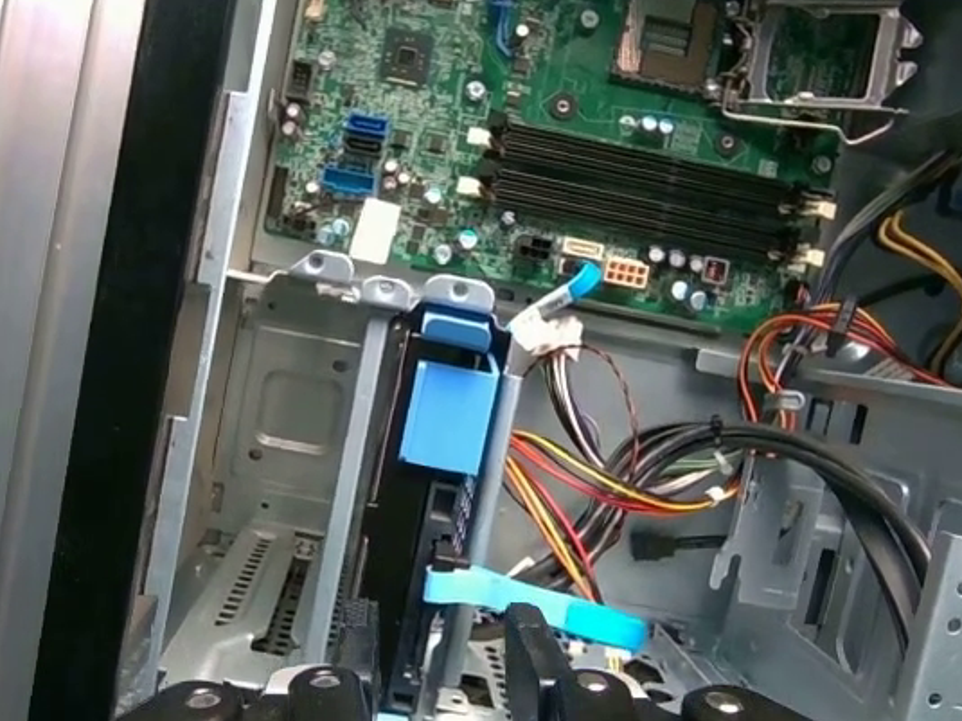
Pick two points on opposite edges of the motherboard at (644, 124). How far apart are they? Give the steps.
True span ≈ 25.7 cm
Opposite edges: (277, 124), (889, 124)
Span in pixels = 889 − 277 = 612 px
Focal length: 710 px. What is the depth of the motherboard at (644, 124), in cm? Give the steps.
Distance from the camera = focal length × true span / span in pixels = 710 × 25.7 / 612 = 29.8 cm
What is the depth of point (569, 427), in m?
0.31
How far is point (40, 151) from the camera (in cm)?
33.3
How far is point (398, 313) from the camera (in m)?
0.18
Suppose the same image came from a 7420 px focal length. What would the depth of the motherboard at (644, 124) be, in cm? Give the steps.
Distance from the camera = focal length × true span / span in pixels = 7420 × 25.7 / 612 = 311.6 cm
